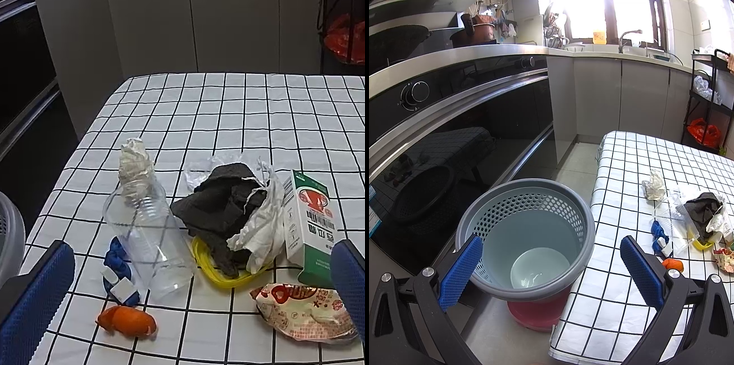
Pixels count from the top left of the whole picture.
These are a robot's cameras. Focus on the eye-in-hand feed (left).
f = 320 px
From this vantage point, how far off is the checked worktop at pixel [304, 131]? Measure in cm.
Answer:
43.9 cm.
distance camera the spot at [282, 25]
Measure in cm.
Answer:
110.4 cm.
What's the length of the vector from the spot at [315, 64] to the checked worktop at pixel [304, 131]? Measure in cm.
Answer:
93.0 cm.
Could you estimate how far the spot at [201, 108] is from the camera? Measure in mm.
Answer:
524 mm.
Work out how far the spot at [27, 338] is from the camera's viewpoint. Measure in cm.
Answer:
7.5 cm.
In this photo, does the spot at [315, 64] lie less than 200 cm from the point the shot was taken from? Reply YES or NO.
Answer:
YES.
